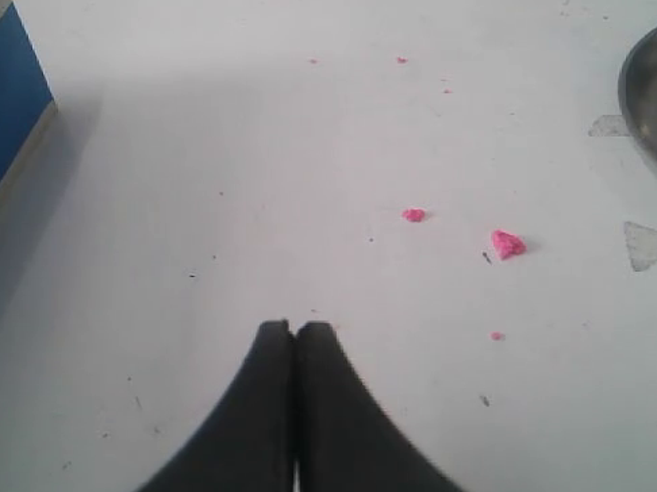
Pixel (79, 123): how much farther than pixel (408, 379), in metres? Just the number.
0.15
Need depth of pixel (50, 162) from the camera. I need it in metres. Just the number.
0.40
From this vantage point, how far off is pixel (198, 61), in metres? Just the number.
0.48
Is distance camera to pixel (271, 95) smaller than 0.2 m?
No
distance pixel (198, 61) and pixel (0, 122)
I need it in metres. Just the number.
0.15
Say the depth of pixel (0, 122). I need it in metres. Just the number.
0.37
